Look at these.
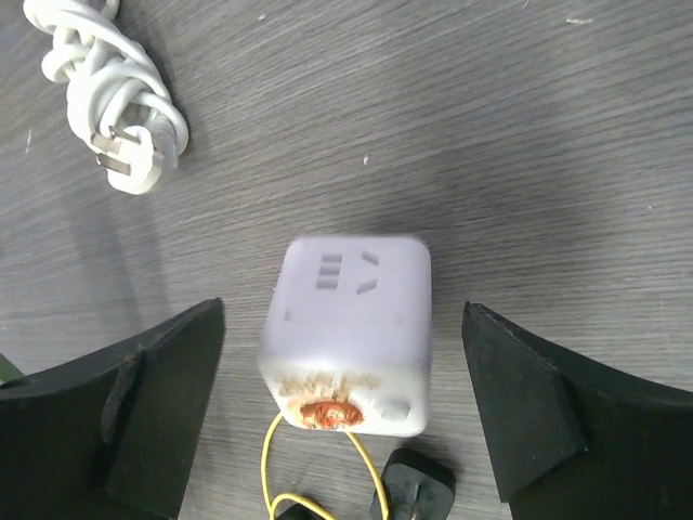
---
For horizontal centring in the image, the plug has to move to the right.
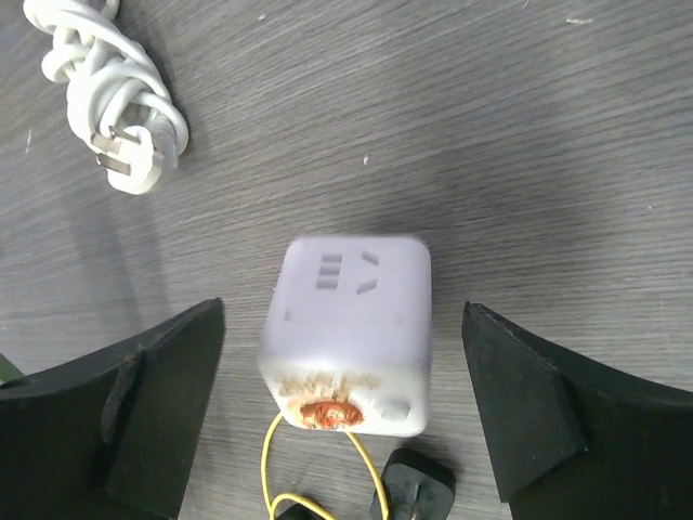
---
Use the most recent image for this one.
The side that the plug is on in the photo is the left.
